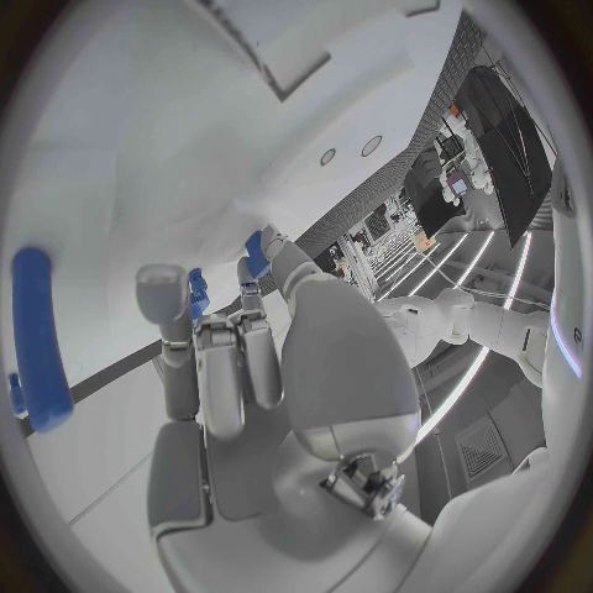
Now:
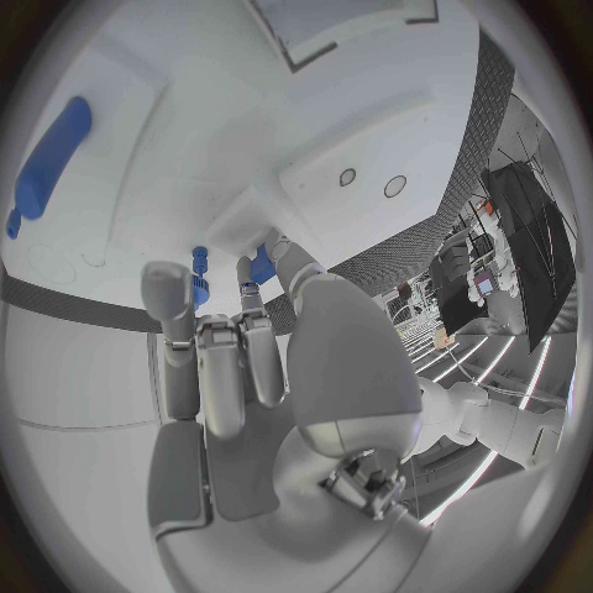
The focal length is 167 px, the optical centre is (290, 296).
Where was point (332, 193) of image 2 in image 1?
[314, 174]
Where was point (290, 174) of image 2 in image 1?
[273, 176]
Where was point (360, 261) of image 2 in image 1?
[339, 207]
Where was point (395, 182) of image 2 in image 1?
[372, 142]
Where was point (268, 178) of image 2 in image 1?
[250, 186]
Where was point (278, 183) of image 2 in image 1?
[260, 185]
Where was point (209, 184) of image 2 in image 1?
[192, 219]
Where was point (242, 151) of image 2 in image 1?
[221, 175]
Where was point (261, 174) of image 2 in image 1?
[243, 186]
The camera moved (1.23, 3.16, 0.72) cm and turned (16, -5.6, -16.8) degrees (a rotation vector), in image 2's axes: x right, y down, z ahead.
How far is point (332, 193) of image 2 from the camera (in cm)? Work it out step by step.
Match in image 1: (314, 174)
Lens distortion: too large to triangulate
Depth ≈ 11.3 cm
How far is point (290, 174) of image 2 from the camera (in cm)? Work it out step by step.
Match in image 1: (273, 176)
Lens distortion: too large to triangulate
Depth ≈ 9.5 cm
